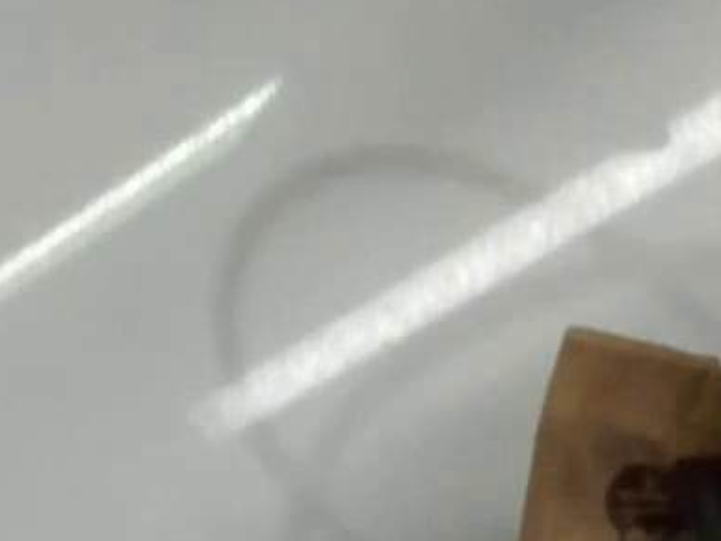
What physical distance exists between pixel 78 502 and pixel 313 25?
126 millimetres

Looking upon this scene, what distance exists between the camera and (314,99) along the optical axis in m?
0.296

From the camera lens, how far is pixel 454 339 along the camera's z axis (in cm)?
30.4

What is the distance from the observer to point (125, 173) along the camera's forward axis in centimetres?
30.8

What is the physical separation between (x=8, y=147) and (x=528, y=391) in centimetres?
12.7

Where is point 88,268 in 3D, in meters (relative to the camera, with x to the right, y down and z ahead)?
(-0.060, 0.000, 0.314)

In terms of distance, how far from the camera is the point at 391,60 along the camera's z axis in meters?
0.291

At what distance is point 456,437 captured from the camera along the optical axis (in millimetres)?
310

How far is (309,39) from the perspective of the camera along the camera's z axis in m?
0.292

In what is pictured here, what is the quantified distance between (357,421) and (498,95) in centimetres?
8.1

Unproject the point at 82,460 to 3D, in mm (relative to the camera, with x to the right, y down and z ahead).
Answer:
(-64, 45, 325)

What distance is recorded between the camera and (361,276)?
0.304m

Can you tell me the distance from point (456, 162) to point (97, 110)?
78 mm

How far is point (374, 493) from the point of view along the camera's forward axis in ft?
1.039

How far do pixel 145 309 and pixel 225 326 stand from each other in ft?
0.060

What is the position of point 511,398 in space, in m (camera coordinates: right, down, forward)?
(0.034, 0.029, 0.306)

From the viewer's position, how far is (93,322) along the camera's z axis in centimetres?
31.6
